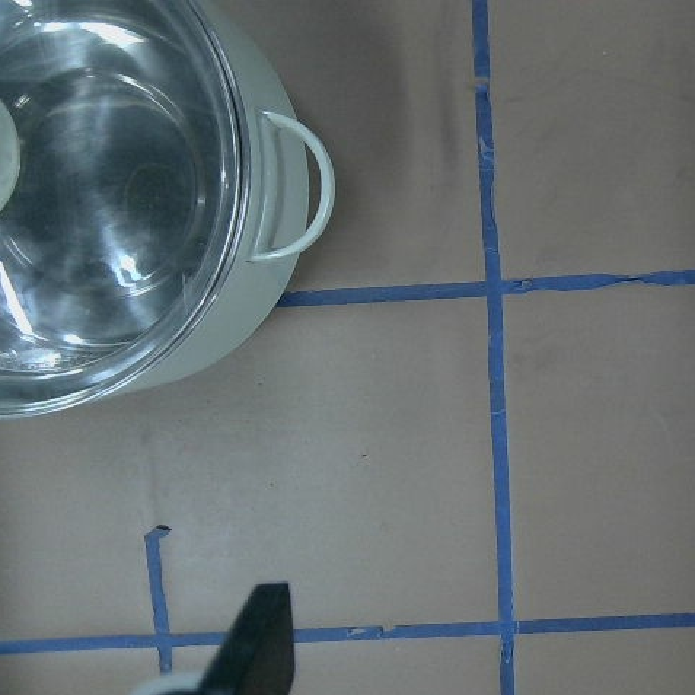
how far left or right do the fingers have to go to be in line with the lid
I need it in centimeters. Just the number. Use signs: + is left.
21.0

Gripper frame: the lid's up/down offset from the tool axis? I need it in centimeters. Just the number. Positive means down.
-15.4

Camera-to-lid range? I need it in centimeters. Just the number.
39.9

